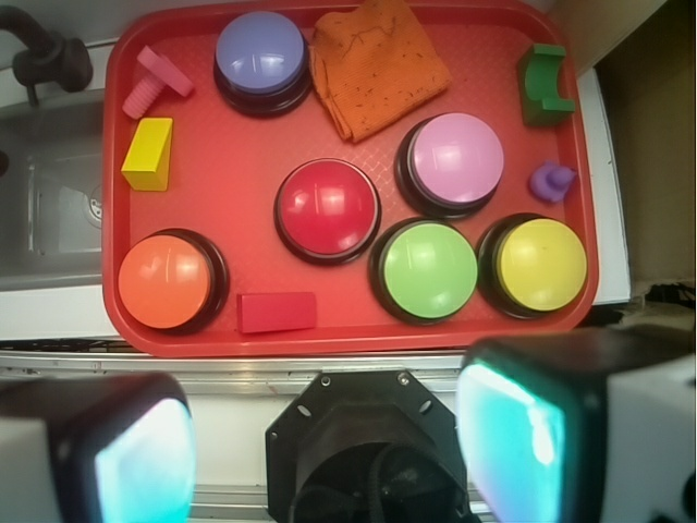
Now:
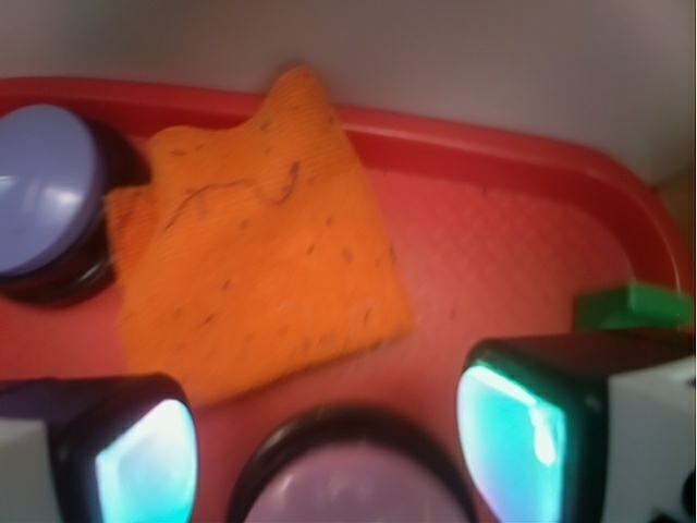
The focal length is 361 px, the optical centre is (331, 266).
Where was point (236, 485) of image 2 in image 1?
[394, 162]
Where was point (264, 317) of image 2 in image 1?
[392, 86]
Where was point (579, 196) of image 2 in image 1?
[510, 20]
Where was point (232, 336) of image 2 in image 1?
[381, 96]
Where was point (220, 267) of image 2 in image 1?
[372, 66]
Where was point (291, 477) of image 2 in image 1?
[424, 131]
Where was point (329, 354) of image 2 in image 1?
[420, 98]
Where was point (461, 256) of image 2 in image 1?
[462, 56]
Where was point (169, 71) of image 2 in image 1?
out of view
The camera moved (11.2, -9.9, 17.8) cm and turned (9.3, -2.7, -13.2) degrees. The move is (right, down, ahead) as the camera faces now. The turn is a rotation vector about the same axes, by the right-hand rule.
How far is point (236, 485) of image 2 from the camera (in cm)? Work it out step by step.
Same point in image 1: (394, 162)
Lens distortion: too large to triangulate
Depth by eye ≈ 12.3 cm
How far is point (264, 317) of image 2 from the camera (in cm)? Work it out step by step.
Same point in image 1: (392, 86)
Lens distortion: small
Corrected for the turn = (392, 86) rotated by (-9.3, 2.7, 13.2) degrees = (437, 171)
Parallax in x = 437 - 264 = 173 px
Pixels from centre = 437 - 331 = 106 px
Depth = (focal length × move right - pixels from centre × move ahead) / parallax = (361 × 11.2 - 106 × 17.8) / 173 = (4043.2 - 1886.8) / 173 = 2156.4 / 173 = 12.5 cm
